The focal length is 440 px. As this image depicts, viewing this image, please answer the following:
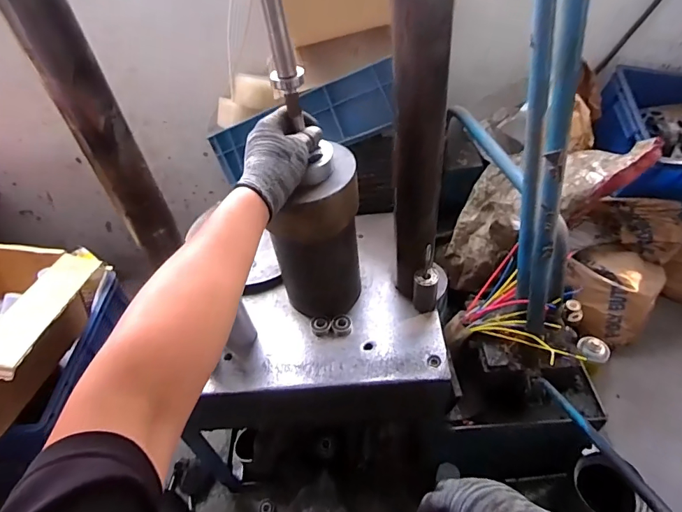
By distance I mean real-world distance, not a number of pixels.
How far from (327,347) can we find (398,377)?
0.12 metres

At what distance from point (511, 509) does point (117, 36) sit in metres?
1.19

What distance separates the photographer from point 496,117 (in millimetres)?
1139

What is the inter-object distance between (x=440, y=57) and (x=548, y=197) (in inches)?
9.03

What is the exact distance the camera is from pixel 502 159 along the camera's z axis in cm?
80.9

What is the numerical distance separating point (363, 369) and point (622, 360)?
0.85m

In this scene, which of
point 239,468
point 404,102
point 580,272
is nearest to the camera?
point 404,102

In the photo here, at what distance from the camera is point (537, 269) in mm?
644

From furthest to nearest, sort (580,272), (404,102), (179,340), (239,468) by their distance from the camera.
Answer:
(580,272) > (239,468) > (404,102) > (179,340)

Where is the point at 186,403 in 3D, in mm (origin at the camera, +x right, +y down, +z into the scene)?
(-133, 126, 374)

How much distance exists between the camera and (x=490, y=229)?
0.84 meters

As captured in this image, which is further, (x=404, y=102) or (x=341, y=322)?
(x=341, y=322)

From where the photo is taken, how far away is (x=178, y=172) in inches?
48.41

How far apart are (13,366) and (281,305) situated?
43.0 cm

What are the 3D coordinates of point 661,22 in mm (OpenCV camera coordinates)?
(763, -557, 1040)

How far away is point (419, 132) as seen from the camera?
0.54 metres

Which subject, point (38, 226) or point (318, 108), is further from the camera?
point (38, 226)

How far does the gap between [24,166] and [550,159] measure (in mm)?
1360

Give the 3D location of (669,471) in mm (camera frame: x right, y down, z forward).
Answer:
(729, 477, 969)

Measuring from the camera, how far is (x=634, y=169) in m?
0.73

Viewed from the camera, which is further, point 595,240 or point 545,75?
point 595,240

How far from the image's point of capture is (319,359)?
68.3 centimetres

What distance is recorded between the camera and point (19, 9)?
43.5cm
